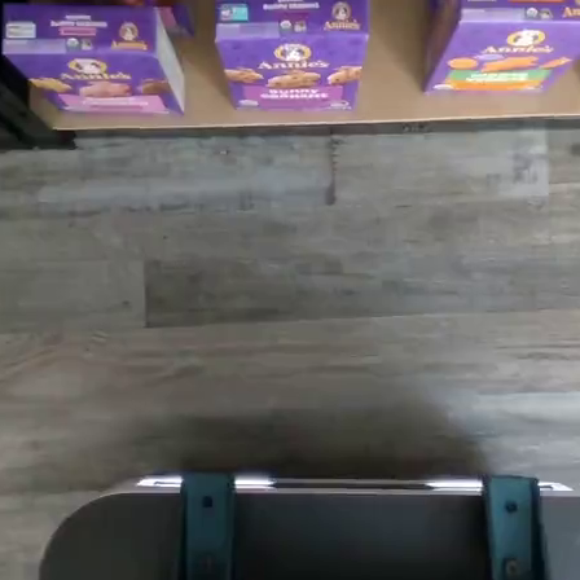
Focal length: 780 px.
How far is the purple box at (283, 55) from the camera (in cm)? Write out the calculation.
Actual span ≈ 13.8 cm
Opposite edges: (220, 55), (365, 55)
Apparent span = 365 - 220 = 145 px
Distance from the camera = focal length * actual span / apparent span = 780 * 13.8 / 145 = 74.2 cm
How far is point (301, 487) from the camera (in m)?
0.661
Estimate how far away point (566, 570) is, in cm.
62.9
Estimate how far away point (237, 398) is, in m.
0.956
